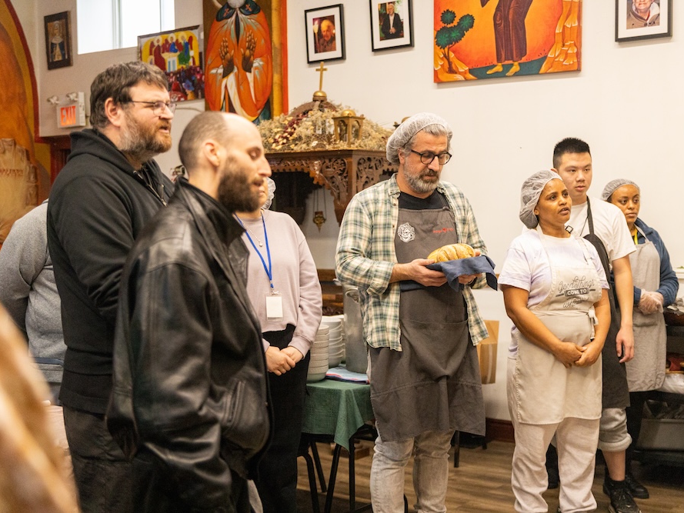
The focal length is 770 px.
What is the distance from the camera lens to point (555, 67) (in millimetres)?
5425

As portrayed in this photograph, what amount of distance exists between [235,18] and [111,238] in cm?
544

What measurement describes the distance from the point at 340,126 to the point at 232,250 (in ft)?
12.6

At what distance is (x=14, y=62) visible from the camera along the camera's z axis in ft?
27.6

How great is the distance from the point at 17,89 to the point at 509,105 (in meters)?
5.55

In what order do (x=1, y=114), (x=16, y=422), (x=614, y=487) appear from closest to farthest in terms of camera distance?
(x=16, y=422)
(x=614, y=487)
(x=1, y=114)

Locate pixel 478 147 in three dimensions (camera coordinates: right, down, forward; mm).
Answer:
(1035, -826, 5776)

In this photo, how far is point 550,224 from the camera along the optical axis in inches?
147

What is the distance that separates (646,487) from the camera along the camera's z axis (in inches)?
181

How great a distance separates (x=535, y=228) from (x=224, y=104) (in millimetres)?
4157

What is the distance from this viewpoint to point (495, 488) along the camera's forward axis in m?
4.59

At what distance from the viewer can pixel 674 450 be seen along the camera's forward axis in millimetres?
4587

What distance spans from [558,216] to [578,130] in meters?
1.96

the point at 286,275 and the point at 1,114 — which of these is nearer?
the point at 286,275

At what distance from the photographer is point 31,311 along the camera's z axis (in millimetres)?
3053

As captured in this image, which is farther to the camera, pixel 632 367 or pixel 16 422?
pixel 632 367

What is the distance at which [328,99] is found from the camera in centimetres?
646

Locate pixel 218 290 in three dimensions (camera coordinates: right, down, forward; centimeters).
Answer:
(-29, 8, 181)

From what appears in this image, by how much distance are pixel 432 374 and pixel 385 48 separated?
3.50 meters

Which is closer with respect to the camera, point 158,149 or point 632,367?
point 158,149

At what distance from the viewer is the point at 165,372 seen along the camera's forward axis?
1686 millimetres

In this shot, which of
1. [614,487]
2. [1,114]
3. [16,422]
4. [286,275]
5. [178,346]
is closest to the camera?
[16,422]

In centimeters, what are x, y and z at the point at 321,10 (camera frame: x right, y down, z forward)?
(-17, -207, 646)
